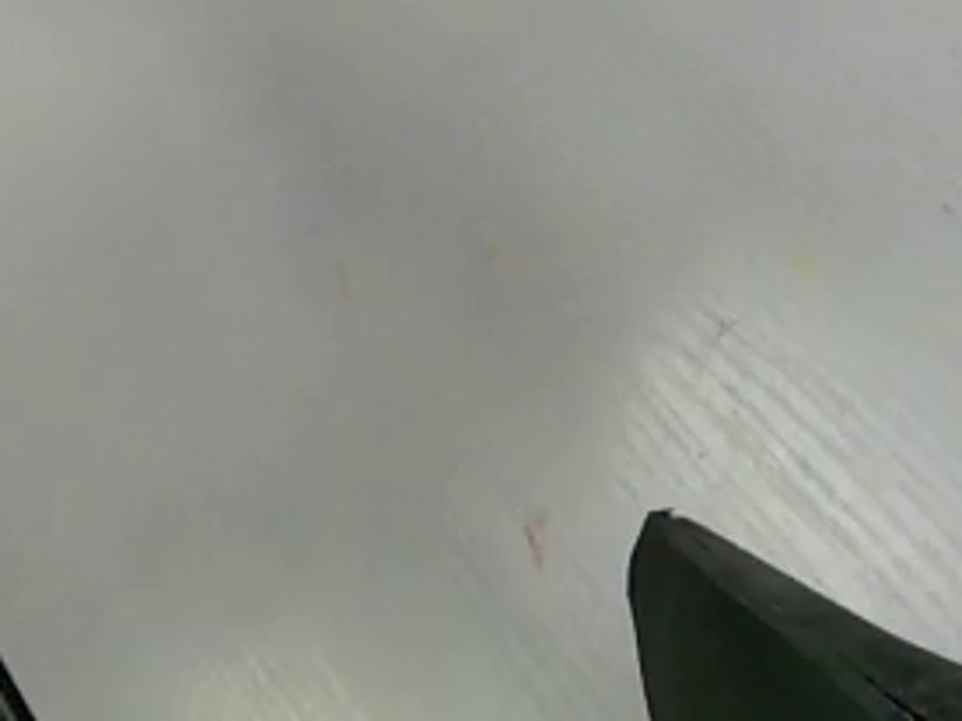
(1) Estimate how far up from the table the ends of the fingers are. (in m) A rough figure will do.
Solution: 0.17
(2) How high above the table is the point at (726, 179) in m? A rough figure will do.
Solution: 0.00
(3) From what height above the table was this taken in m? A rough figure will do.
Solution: 0.31
